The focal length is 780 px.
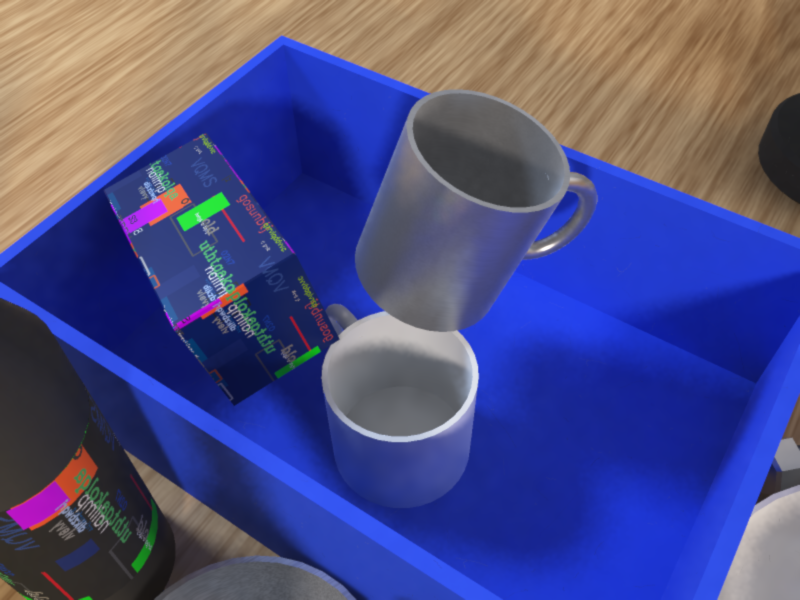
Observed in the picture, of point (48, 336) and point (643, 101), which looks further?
point (643, 101)

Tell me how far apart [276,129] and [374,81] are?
97 millimetres

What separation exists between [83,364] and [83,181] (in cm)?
28.3

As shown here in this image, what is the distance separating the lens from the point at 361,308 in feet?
1.772

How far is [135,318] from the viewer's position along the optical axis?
526mm

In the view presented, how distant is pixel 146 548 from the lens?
0.392 metres

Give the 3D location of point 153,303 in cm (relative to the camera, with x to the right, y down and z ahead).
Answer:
(-16.8, 0.2, 53.6)

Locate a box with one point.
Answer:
(221, 269)

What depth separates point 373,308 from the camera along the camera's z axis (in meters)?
0.540

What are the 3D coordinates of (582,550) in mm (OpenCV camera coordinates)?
(101, 138, 433)

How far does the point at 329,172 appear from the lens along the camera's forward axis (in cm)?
60.5

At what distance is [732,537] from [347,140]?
14.51 inches

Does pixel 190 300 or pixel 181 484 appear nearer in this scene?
pixel 190 300

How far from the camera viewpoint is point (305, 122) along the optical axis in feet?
1.900

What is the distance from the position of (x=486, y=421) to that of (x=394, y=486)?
0.277 feet

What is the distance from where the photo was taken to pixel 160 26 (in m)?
0.762

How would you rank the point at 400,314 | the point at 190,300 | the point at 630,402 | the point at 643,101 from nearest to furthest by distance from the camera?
the point at 190,300, the point at 400,314, the point at 630,402, the point at 643,101

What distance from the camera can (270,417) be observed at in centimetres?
48.8
